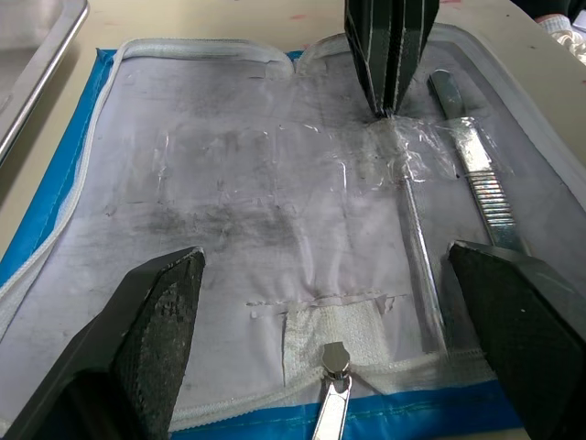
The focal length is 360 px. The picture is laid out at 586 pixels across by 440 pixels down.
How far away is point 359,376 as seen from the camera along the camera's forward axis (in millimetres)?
83

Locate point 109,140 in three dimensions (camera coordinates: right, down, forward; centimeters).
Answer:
(-7.0, -3.0, 13.7)

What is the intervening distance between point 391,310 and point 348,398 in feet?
0.079

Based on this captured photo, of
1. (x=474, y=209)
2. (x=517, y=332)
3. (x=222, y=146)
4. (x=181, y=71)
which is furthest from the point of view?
(x=181, y=71)

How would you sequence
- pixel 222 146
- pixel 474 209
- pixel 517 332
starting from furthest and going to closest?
pixel 222 146
pixel 474 209
pixel 517 332

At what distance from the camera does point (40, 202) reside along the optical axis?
0.378 ft

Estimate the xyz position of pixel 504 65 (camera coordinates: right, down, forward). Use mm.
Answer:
(90, -66, 152)

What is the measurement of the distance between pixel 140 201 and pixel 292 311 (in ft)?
0.214

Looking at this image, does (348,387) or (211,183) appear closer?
(348,387)

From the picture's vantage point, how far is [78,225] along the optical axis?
0.112 metres

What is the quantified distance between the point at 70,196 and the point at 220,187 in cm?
4.9

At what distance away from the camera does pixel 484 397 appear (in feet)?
0.260

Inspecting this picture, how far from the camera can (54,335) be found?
0.298ft

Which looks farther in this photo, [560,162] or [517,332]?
[560,162]

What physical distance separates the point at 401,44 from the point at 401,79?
12mm

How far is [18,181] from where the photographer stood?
13.7cm

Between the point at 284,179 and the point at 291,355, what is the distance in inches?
2.27

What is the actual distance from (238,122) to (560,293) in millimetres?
118

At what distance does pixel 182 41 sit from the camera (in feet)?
0.582

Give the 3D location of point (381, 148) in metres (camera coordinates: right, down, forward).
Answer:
(0.031, -0.025, 0.126)

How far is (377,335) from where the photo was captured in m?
0.088

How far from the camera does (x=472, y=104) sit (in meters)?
0.137

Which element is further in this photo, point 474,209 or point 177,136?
point 177,136
